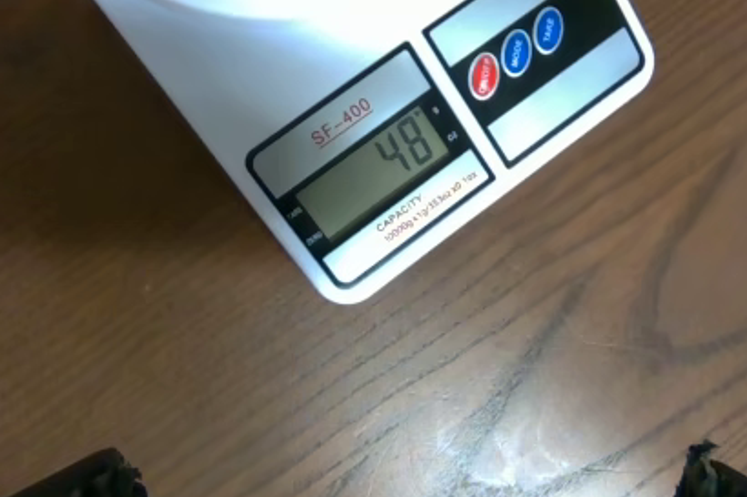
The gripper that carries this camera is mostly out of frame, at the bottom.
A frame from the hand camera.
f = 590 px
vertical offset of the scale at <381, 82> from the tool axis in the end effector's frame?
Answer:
0.046 metres up
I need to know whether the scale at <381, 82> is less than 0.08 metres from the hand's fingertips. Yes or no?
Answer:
no
